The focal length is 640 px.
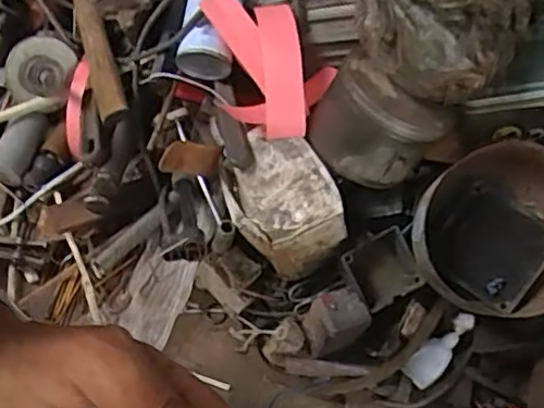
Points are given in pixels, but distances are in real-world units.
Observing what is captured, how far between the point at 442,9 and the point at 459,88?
0.088 metres

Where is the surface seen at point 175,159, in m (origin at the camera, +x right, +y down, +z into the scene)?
(-0.109, -0.048, 0.711)

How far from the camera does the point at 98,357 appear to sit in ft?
0.659

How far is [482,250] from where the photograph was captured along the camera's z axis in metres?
0.754

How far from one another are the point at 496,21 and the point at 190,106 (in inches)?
14.43

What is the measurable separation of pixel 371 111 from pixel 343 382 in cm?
31.6

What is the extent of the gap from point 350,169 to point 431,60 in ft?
0.474

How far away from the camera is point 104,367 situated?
0.200 metres

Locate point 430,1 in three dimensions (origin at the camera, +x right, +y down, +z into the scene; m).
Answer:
(0.134, -0.176, 0.626)

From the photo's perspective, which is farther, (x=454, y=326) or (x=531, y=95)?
(x=454, y=326)

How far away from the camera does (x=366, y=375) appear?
77.1cm

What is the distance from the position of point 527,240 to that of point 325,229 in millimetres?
221

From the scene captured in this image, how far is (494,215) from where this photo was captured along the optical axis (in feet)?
2.501

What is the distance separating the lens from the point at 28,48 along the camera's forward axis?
823mm

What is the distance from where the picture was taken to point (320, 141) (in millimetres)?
750

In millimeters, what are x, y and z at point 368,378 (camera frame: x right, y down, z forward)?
(111, 209, 771)

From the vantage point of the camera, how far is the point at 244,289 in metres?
0.776

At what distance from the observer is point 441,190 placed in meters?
0.756

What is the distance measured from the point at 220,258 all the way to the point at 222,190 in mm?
84
